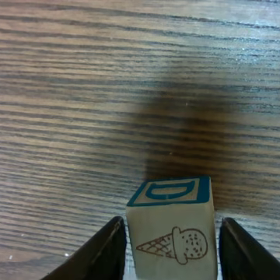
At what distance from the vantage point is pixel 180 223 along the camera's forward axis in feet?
0.276

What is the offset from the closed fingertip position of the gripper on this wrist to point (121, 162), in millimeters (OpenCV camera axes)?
(-20, -24, 24)

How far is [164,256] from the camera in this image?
0.087 meters

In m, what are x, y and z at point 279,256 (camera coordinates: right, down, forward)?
(0.063, 0.053, 0.106)

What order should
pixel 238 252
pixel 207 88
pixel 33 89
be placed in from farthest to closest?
pixel 33 89, pixel 207 88, pixel 238 252

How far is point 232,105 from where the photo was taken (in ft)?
0.332

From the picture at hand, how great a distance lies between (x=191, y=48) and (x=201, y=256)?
0.260 ft

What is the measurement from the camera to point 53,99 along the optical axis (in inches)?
4.78

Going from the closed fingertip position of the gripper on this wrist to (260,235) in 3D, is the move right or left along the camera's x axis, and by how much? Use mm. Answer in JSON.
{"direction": "right", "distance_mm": 42}

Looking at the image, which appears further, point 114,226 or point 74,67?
point 74,67

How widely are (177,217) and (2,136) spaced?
9.6 centimetres

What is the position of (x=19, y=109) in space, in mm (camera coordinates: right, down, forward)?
(-56, -14, 127)

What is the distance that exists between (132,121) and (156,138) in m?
0.013

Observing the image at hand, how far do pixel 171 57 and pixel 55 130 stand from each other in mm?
63

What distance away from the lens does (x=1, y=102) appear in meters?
0.129

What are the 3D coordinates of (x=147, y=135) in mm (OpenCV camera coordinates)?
(4, -2, 113)

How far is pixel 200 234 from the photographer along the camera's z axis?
0.272 feet

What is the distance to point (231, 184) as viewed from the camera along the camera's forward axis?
0.107m

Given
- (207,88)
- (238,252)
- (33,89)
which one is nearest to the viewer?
(238,252)

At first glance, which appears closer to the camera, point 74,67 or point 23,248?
point 74,67

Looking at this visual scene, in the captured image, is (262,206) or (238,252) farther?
(262,206)

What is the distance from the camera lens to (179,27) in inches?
4.01

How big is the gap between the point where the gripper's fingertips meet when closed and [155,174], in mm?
28

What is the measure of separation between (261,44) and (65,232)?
126 millimetres

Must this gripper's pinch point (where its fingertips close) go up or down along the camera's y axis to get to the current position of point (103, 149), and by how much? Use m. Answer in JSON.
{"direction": "up", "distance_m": 0.030}

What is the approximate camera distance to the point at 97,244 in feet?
0.238

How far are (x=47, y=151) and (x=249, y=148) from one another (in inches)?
3.66
